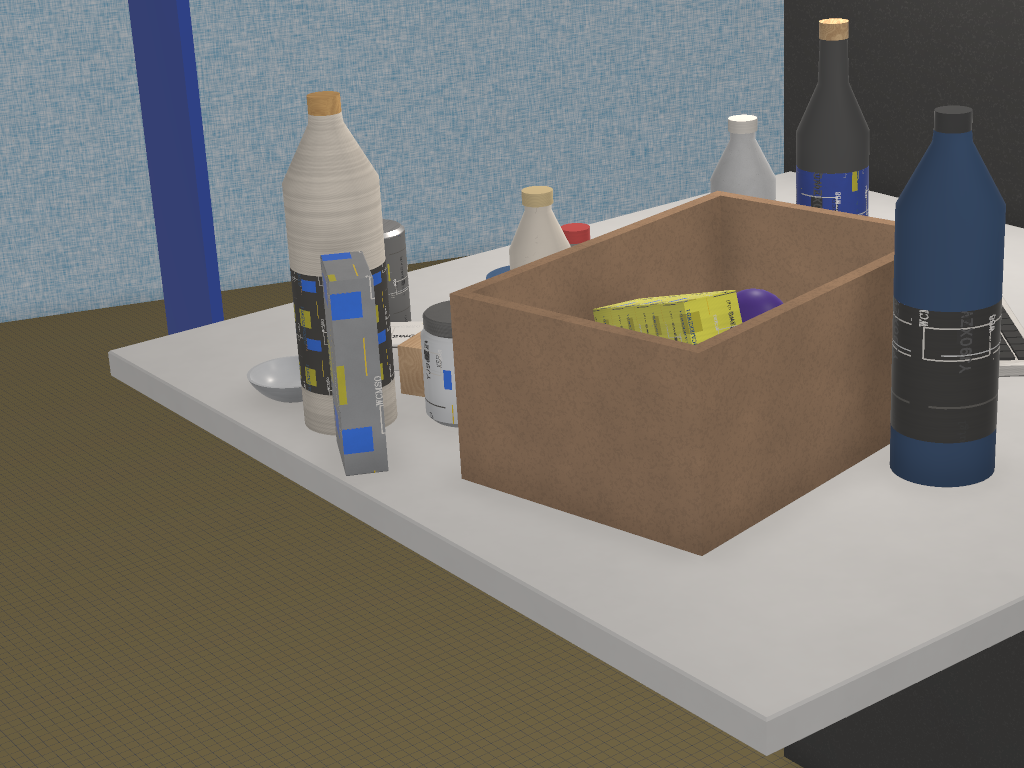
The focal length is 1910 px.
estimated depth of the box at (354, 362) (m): 1.65
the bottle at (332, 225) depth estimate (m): 1.70
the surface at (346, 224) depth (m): 1.71
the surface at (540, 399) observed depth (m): 1.57
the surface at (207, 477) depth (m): 4.03
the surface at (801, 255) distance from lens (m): 1.81
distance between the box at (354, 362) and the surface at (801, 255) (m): 0.45
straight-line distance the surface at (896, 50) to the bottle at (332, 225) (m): 0.96
